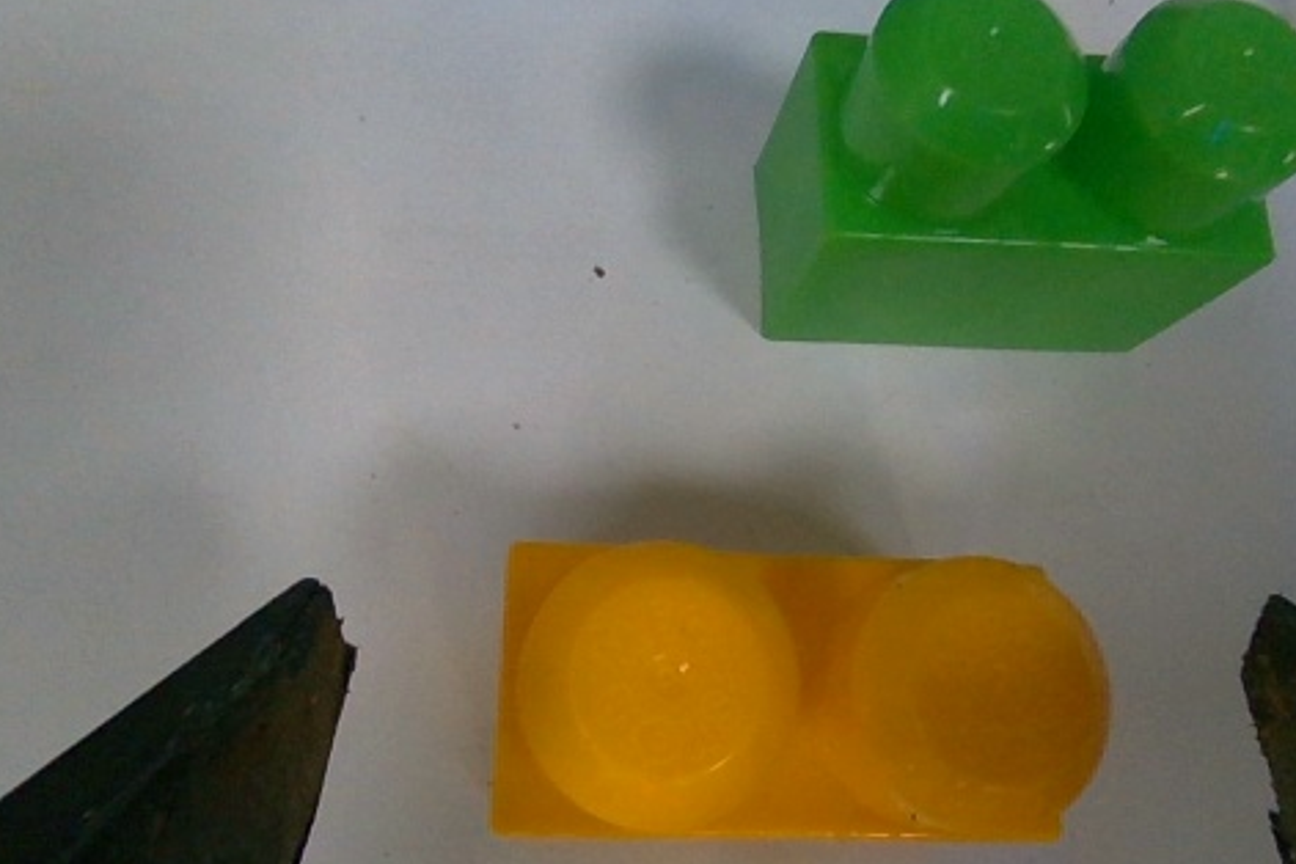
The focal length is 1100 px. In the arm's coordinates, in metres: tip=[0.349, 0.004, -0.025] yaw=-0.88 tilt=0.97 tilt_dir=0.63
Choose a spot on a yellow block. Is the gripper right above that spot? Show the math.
Yellow block: at (694, 694)
Spot straight below the gripper: (791, 625)
Offset right in the image: about -0.009 m
Offset up in the image: about -0.008 m
Image right, in the arm's axes = (cos(yaw), sin(yaw)) = (cos(-0.88), sin(-0.88)) = (0.637, -0.771)
Image up, in the arm's axes = (-sin(yaw), cos(yaw)) = (0.771, 0.637)
Move = offset right * image right + offset up * image up = -0.009 * (0.637, -0.771) + (-0.008) * (0.771, 0.637) = (-0.012, 0.002) m
New position = tip + move = (0.349, 0.004) + (-0.012, 0.002) = (0.337, 0.006) m
Length of the move = sqrt((-0.012)^2 + 0.002^2) = 0.012 m
Lined up (within 0.02 m)? 0.012 < 0.02, so yes
